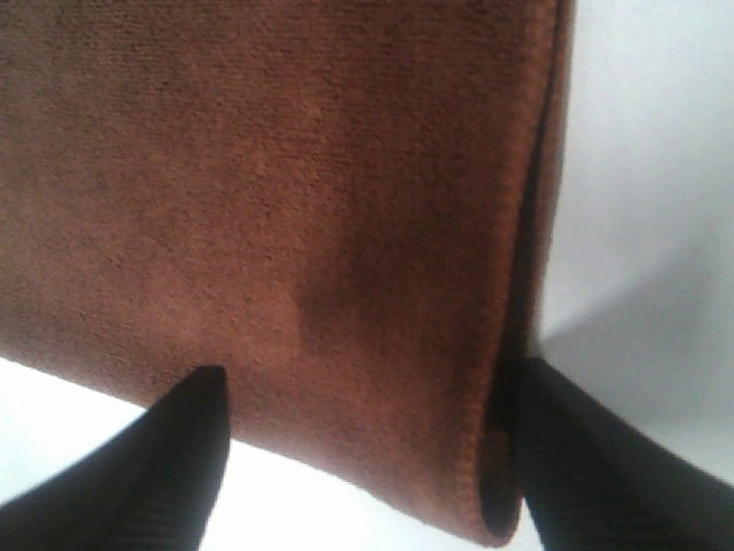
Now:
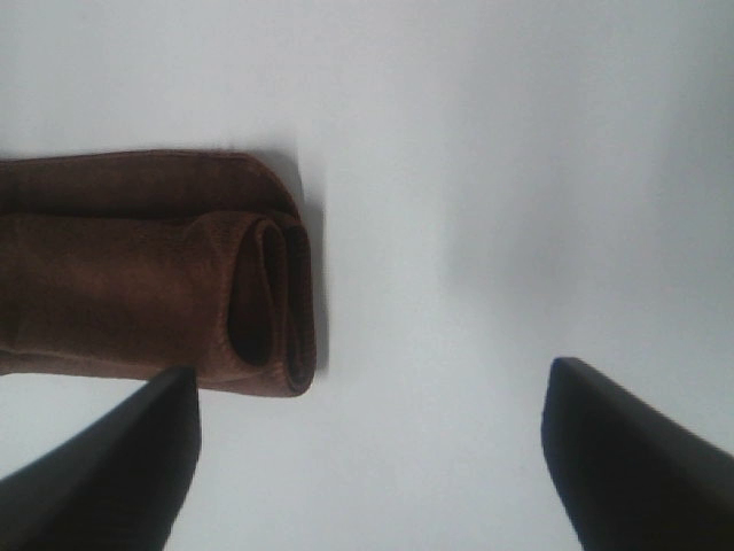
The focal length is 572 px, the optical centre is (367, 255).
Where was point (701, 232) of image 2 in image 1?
out of view
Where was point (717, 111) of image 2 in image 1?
out of view
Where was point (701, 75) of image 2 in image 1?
out of view
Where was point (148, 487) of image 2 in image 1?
on the gripper
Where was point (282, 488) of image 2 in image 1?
out of view
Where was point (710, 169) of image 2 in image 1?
out of view
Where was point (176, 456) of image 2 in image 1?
on the gripper
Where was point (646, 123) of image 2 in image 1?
out of view
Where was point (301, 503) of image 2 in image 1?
out of view
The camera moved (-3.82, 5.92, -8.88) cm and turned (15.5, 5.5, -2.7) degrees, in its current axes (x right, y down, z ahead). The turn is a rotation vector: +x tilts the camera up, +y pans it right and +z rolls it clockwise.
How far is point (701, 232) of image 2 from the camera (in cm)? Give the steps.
Same point in image 1: out of view, so can't triangulate
Depth ≈ 18.7 cm
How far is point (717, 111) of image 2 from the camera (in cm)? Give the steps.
Same point in image 1: out of view, so can't triangulate
Depth ≈ 18.1 cm
